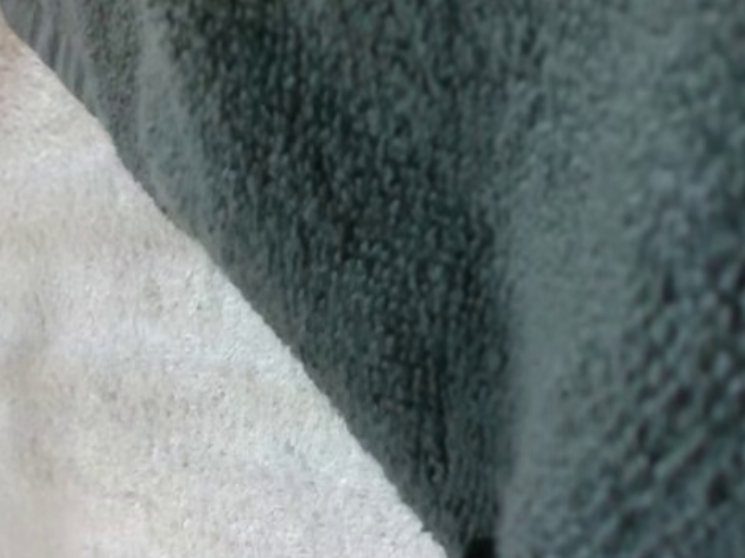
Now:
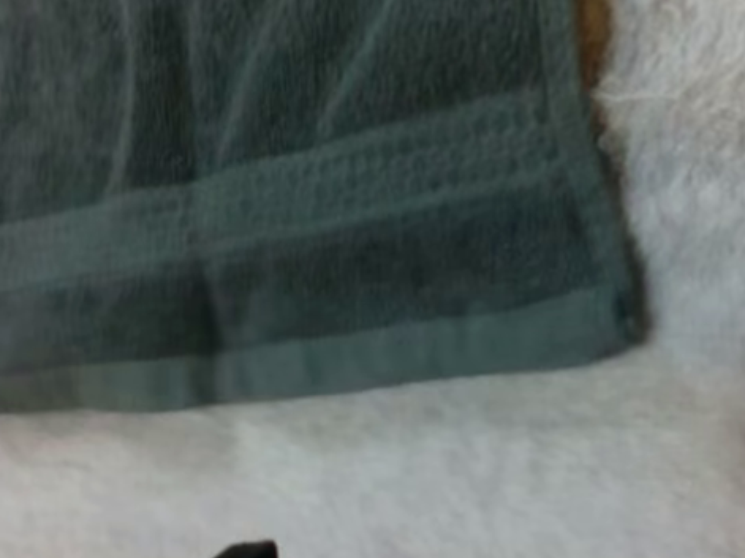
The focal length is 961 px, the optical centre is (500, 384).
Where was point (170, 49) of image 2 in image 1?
out of view
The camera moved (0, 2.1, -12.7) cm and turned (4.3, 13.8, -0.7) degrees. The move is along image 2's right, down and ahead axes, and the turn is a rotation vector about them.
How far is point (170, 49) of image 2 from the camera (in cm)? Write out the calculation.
Match in image 1: out of view, so can't triangulate
Depth by eye ≈ 31.7 cm
